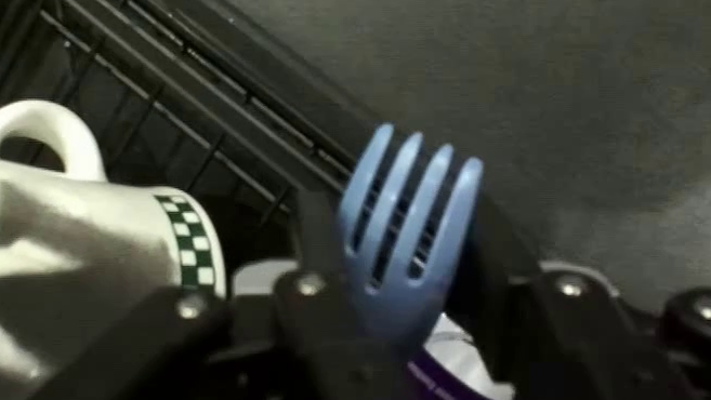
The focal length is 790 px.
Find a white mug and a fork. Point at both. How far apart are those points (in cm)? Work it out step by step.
White mug: at (9, 253), depth: about 20.0 cm
Fork: at (398, 296), depth: about 15.3 cm
Difference in the image plane: about 9.0 cm
Depth difference = 20.0 - 15.3 = 4.7 cm
Straight-line distance = sqrt(difference in the image plane^2 + depth difference^2) = sqrt(9.0^2 + 4.7^2) = 10.2 cm
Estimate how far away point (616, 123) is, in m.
0.261
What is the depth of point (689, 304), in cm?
12.1
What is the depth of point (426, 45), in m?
0.281
